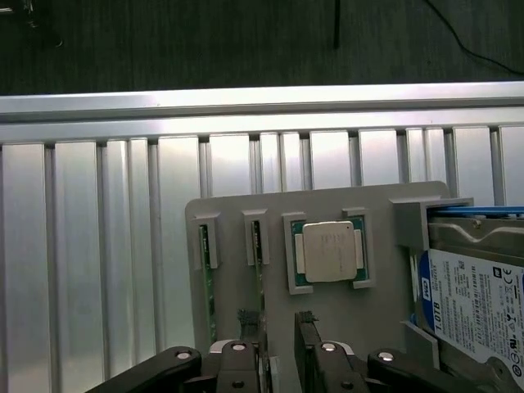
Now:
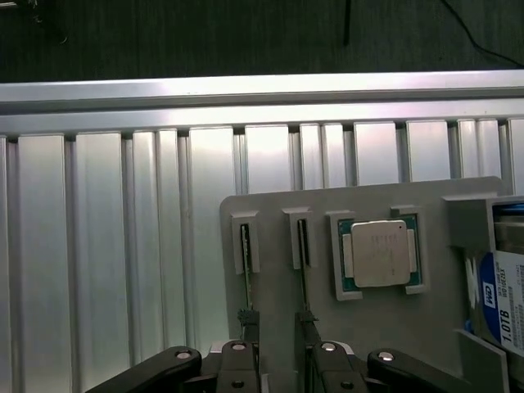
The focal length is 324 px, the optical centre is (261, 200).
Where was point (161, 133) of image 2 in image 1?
[133, 141]
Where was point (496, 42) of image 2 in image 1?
[484, 46]
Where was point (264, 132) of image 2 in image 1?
[227, 140]
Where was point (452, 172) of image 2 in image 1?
[401, 177]
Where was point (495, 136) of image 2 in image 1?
[441, 143]
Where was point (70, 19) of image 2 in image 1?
[65, 23]
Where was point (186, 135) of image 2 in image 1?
[156, 143]
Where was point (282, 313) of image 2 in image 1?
[242, 306]
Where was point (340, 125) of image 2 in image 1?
[297, 134]
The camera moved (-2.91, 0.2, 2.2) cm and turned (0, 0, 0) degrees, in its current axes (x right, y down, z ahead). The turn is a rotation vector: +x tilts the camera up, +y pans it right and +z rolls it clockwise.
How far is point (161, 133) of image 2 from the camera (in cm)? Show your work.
Match in image 1: (133, 141)
Lens distortion: small
Without the rotation = (133, 141) rotated by (0, 0, 0) degrees = (133, 141)
Shift in x = 133 - 161 = -28 px
Pixels from centre = 133 - 261 = -128 px
Depth = (focal length · move right - pixels from centre · move ahead) / shift = (324 · (-2.91) - (-128) · 2.2) / (-28) = (-942.84 - (-281.6)) / (-28) = -661.24 / (-28) = 23.6 cm
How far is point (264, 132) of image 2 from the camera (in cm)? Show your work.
Match in image 1: (227, 140)
Lens distortion: small
Without the rotation = (227, 140) rotated by (0, 0, 0) degrees = (227, 140)
Shift in x = 227 - 264 = -37 px
Pixels from centre = 227 - 261 = -34 px
Depth = (focal length · move right - pixels from centre · move ahead) / shift = (324 · (-2.91) - (-34) · 2.2) / (-37) = (-942.84 - (-74.8)) / (-37) = -868.04 / (-37) = 23.5 cm
